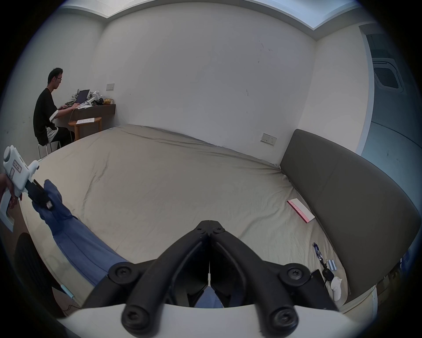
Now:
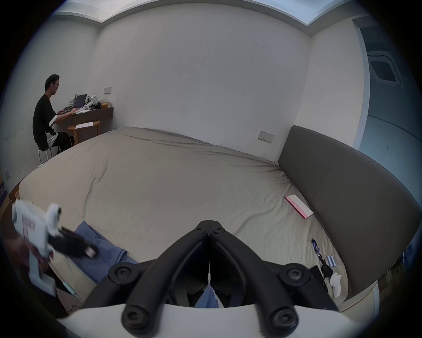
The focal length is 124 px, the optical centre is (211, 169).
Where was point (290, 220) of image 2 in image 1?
[293, 224]
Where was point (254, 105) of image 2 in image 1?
[259, 108]
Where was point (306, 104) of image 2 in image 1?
[310, 108]
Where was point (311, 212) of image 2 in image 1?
[313, 217]
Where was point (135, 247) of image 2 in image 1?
[136, 250]
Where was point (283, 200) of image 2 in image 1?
[285, 204]
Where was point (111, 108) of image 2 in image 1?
[113, 105]
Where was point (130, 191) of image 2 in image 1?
[131, 191]
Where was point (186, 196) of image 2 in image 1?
[190, 198]
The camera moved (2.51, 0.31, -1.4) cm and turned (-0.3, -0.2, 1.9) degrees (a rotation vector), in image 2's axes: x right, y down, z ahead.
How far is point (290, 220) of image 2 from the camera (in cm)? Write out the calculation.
In image 1: (293, 224)
Lens distortion: too large to triangulate
Depth by eye ≈ 55.7 cm
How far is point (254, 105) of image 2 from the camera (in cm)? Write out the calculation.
In image 1: (259, 108)
Lens distortion: too large to triangulate
Depth by eye ≈ 115.6 cm
